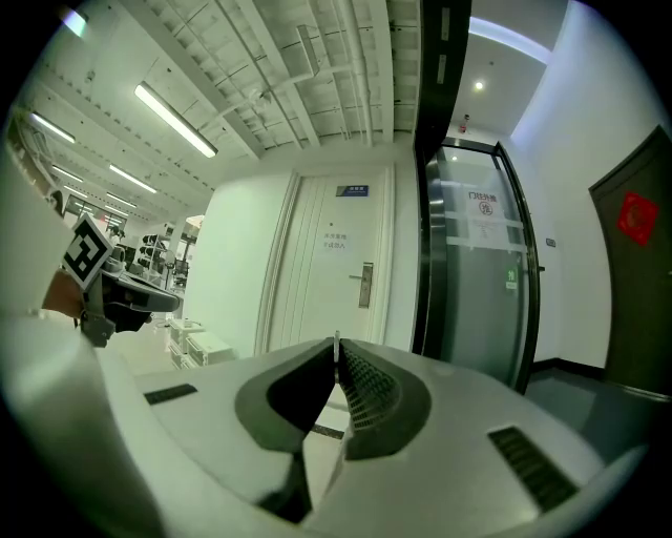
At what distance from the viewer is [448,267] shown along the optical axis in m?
0.892

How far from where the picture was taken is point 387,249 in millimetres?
1163

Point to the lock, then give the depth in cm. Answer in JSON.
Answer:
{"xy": [365, 284], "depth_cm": 117.2}

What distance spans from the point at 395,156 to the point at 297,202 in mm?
1140

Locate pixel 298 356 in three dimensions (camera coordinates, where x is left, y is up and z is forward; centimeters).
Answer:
(2.1, -4.9, 7.6)

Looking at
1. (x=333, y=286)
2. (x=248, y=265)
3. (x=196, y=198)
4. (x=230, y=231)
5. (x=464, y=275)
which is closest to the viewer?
(x=464, y=275)

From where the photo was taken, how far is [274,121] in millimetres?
1487

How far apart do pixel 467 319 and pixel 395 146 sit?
1.805m

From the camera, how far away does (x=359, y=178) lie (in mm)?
1451

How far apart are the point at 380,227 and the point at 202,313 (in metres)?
2.020

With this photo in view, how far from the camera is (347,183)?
146.1 cm

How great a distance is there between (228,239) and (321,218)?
3.563 feet

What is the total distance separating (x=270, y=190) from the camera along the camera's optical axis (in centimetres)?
160.6

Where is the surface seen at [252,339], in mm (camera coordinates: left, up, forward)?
(738, -651, 1201)

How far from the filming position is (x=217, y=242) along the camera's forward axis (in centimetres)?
157.7

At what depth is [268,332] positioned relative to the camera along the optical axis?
47.87 inches

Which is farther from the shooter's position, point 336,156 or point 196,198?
point 196,198

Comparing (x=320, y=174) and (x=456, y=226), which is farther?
(x=320, y=174)
